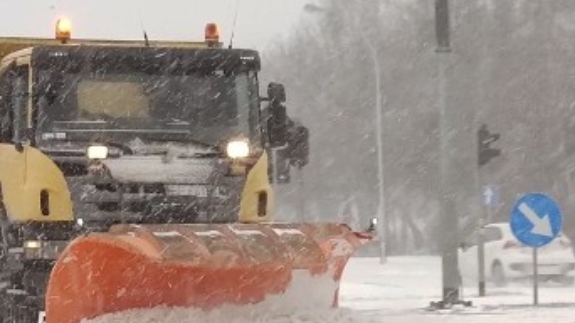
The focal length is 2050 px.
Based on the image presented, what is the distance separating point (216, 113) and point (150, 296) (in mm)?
2249

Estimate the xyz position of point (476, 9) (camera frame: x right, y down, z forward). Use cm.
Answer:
(674, -543, 7356)

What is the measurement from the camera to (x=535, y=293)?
28911 millimetres

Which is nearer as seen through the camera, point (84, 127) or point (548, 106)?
point (84, 127)

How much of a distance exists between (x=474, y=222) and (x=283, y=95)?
1782 inches

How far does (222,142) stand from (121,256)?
2.16 meters

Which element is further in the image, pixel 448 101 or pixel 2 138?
pixel 448 101

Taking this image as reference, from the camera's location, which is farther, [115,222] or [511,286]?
[511,286]

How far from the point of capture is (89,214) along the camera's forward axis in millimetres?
18190

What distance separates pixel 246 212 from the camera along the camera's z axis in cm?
1885

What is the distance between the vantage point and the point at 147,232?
55.3 feet

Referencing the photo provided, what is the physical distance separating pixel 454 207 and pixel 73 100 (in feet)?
32.0

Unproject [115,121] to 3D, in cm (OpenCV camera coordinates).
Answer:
(-157, -36, 1860)

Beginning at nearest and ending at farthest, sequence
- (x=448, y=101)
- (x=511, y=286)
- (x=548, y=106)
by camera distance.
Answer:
1. (x=448, y=101)
2. (x=511, y=286)
3. (x=548, y=106)

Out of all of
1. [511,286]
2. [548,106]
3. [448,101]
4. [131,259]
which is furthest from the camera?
[548,106]

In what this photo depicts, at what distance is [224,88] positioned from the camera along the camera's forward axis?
19115mm

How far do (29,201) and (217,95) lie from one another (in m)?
2.09

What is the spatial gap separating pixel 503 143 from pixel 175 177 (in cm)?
4982

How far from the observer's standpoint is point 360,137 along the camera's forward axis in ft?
250

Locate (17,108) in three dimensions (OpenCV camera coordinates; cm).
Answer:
(-244, -48, 1850)

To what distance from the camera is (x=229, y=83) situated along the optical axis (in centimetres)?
1918

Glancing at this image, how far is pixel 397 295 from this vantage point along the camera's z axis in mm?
36051

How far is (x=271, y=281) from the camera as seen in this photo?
17.6m
